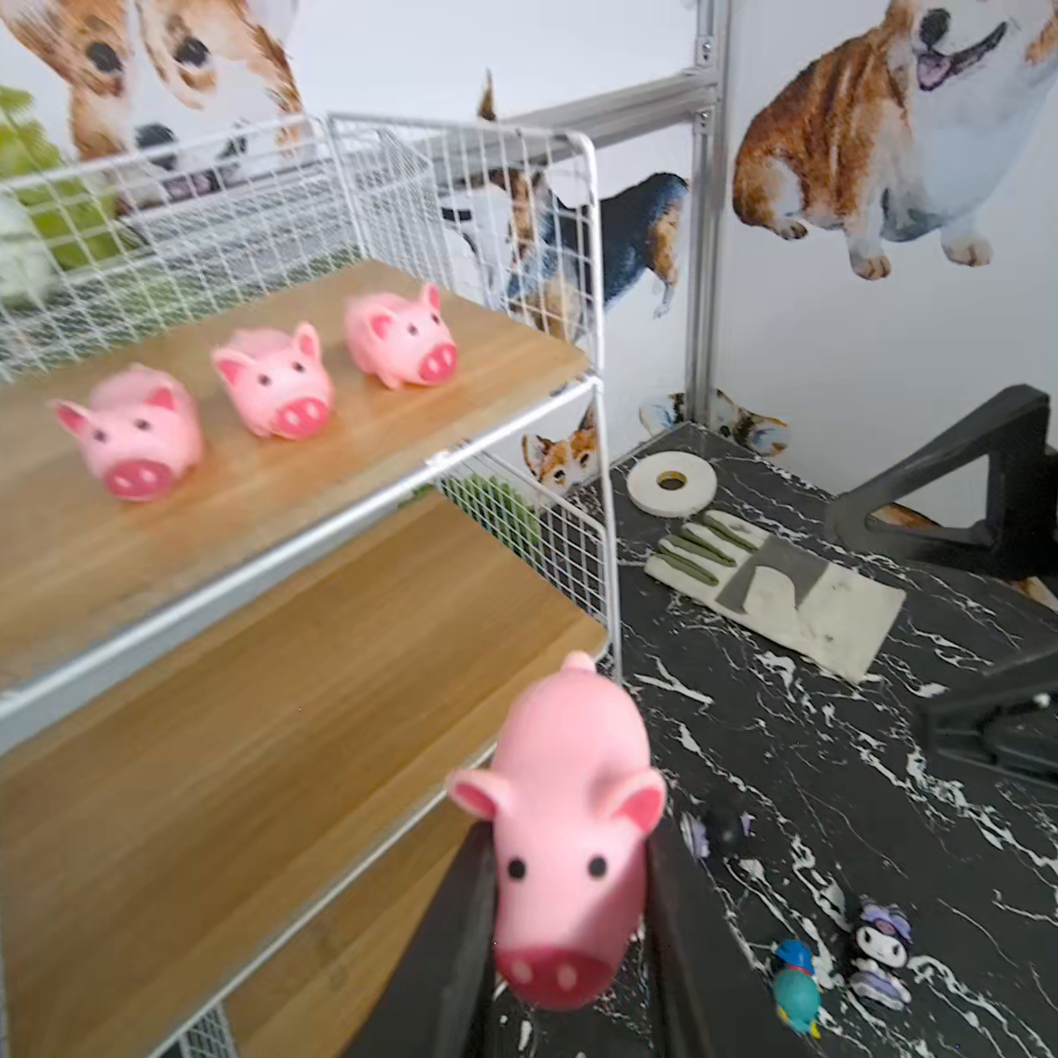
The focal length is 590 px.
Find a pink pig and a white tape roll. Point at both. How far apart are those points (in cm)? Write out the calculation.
Pink pig: at (569, 791), depth ~ 8.7 cm
White tape roll: at (674, 482), depth ~ 82.3 cm
Gap in the image plane ~ 15.9 cm
Depth gap = 82.3 - 8.7 = 73.6 cm
Straight-line distance = sqrt(gap in the image plane**2 + depth gap**2) = sqrt(15.9**2 + 73.6**2) = 75.3 cm
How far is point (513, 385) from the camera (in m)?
0.22
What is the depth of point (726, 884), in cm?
46.5
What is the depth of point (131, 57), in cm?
40.1
